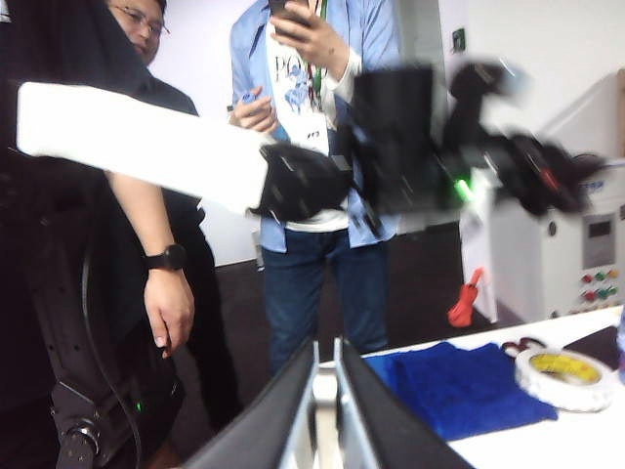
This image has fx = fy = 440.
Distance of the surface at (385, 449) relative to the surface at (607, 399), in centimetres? ~60.0 centimeters
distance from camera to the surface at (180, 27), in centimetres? ~288.7 centimeters
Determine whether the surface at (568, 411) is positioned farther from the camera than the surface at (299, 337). No
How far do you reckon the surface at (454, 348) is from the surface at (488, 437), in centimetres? ~17.3 centimeters
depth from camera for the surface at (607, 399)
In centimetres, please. ~52.9 centimeters
